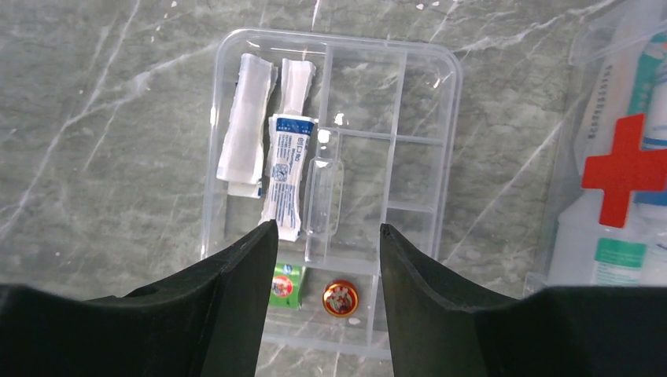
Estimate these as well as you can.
Find the left/right offset of the white bottle located at <598, 250> relative to the tips of the gripper.
A) left by 15 centimeters
B) right by 15 centimeters
Answer: B
What is the lateral distance, with direction, from the gripper tips to the green oil packet located at <288, 272>?
A) left by 3 centimeters
B) right by 3 centimeters
Answer: A
In the left-right direction, how far is the red cross located at <628, 170> from the fingers?
A) left by 15 centimeters
B) right by 15 centimeters
Answer: B
1 centimeter forward along the gripper axis — would that still leave it short of the green oil packet located at <288, 272>?
A) Yes
B) No
Answer: A
